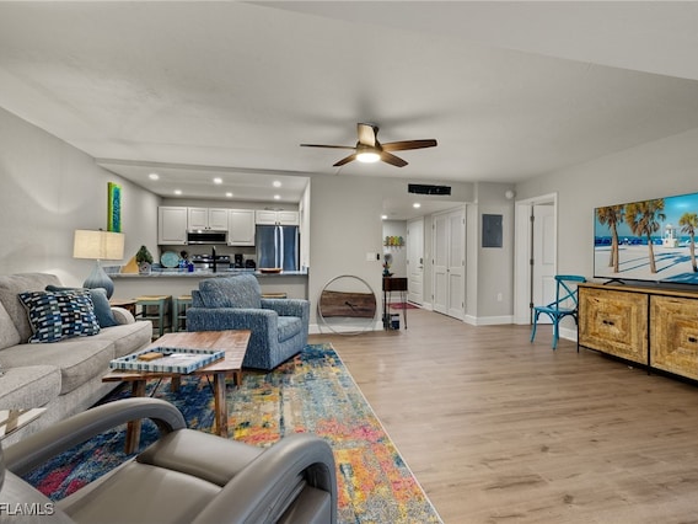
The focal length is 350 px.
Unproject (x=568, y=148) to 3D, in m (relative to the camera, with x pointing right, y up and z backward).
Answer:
(2.53, 1.31, -3.95)

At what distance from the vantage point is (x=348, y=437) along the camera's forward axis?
2212 mm

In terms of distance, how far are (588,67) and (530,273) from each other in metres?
4.15

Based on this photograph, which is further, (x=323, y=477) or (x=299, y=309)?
(x=299, y=309)

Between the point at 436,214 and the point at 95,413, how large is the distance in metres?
6.93

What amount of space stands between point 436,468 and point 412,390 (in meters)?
1.09

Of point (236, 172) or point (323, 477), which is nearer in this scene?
point (323, 477)

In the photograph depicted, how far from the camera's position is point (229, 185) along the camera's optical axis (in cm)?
592

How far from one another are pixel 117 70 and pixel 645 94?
3881mm

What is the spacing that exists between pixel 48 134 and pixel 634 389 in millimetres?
6128

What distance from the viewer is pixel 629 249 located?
147 inches

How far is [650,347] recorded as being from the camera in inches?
129

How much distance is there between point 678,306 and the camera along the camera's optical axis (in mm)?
3023

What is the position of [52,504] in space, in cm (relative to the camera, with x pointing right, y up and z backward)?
(-47, -38, -57)

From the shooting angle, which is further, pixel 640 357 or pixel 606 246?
pixel 606 246

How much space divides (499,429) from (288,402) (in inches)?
60.0

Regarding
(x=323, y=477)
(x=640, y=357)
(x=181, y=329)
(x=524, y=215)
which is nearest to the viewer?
(x=323, y=477)

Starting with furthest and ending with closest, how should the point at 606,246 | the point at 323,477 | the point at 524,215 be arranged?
the point at 524,215, the point at 606,246, the point at 323,477

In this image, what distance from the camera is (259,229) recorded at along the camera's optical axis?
23.3 feet

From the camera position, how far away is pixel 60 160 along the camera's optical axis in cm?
396

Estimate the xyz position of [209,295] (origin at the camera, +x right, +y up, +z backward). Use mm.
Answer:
(-1360, -332, -3488)

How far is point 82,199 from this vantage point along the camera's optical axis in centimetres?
439

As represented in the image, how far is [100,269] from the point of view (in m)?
4.15
